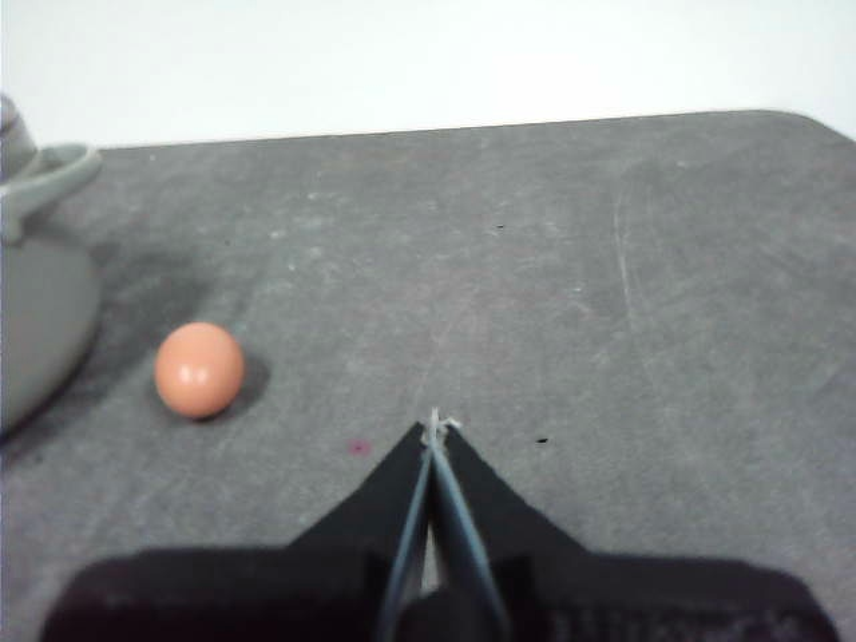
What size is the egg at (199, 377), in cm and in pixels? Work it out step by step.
Physical size ≈ 5.3 cm
Endpoints: (199, 323), (199, 419)
Size in pixels = 419 - 323 = 96 px
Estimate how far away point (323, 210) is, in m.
0.534
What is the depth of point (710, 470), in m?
0.268
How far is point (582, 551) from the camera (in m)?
0.079
